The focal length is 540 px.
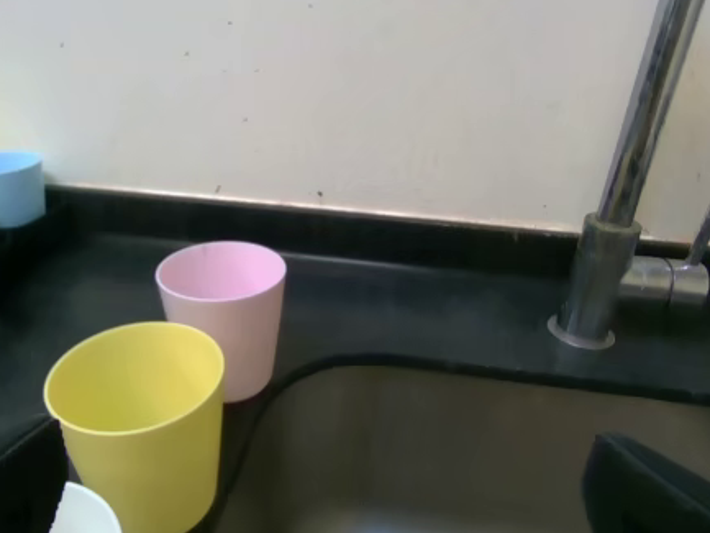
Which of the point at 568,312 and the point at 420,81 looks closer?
the point at 568,312

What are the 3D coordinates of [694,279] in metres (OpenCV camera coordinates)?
(0.238, 0.009, 0.387)

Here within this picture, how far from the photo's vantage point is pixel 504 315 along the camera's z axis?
44.5 centimetres

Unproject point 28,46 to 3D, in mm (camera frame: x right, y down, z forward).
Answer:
(-294, -198, 468)

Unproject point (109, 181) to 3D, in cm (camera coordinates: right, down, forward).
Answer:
(-24.3, -8.4, 51.9)

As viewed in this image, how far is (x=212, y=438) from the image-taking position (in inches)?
9.41

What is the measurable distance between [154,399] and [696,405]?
1.162 feet

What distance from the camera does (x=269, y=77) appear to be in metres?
0.457

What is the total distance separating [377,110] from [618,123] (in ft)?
0.648

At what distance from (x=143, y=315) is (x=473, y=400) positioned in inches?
10.20

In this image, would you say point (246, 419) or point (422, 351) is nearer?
point (246, 419)

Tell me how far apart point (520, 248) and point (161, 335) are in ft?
1.104

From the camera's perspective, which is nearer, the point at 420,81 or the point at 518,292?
the point at 420,81

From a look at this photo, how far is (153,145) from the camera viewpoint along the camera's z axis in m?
0.497

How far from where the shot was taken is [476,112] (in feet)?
1.488

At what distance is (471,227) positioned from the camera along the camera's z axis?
488mm

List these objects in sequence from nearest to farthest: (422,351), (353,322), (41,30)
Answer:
(422,351)
(353,322)
(41,30)

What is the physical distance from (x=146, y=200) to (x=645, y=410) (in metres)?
0.454

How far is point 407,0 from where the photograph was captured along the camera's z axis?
1.381 ft

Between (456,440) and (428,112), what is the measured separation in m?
0.264

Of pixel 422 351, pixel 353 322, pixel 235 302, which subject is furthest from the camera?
pixel 353 322

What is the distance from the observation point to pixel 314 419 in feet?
1.207

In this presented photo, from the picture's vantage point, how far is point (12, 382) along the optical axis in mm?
341
